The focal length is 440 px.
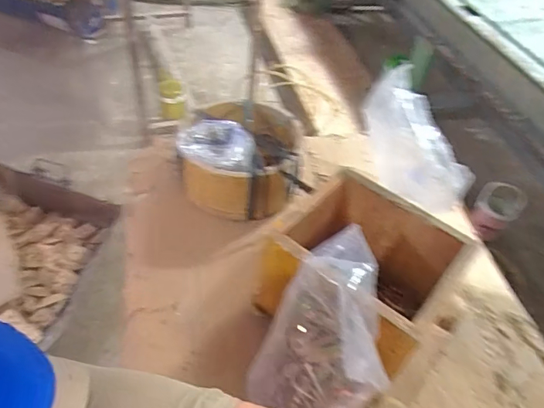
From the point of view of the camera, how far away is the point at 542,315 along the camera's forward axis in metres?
1.713

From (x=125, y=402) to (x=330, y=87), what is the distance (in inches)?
93.72

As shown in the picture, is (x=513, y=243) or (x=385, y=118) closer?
(x=385, y=118)

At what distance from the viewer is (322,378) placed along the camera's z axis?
475 millimetres

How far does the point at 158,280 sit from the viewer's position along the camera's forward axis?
690mm

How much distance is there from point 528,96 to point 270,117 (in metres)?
1.430

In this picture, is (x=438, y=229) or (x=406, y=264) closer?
(x=438, y=229)

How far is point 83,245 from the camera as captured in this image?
1.625m

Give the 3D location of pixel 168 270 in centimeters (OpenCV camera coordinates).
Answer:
(-16.8, 10.8, 70.1)

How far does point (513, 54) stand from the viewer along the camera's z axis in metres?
1.732

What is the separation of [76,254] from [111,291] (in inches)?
7.43

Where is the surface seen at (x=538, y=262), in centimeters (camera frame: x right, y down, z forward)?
(117.4, 25.7, 196.2)

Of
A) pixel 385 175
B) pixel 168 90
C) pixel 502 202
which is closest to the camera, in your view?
pixel 385 175

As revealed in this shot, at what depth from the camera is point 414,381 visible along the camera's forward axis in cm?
61.4

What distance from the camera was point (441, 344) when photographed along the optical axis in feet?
2.127

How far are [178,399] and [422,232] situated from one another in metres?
0.398

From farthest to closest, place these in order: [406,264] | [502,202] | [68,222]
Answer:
[502,202] > [68,222] > [406,264]

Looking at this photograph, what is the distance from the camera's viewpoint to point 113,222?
1625mm

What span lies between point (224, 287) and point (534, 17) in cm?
221.9

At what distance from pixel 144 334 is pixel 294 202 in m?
0.345

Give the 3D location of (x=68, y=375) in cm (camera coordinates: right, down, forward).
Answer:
(-15.8, 13.2, 33.5)

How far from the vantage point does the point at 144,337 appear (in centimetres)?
64.1

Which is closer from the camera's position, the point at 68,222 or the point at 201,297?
the point at 201,297
